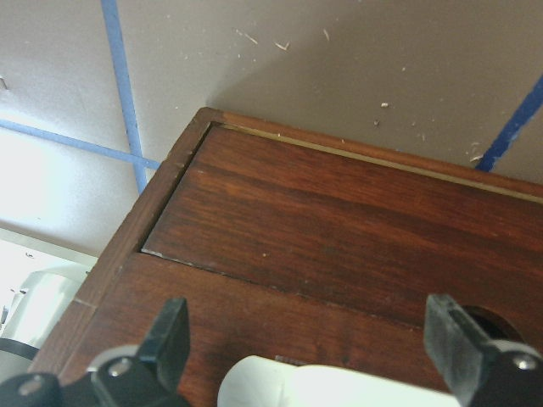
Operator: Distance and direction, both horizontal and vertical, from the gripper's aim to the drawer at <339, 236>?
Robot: right 19 millimetres, up 12 millimetres
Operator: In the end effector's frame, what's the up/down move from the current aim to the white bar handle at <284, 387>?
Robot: down 31 millimetres
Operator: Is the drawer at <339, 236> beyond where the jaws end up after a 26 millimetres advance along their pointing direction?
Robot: yes
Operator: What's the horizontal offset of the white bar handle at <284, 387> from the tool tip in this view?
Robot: left 9 millimetres
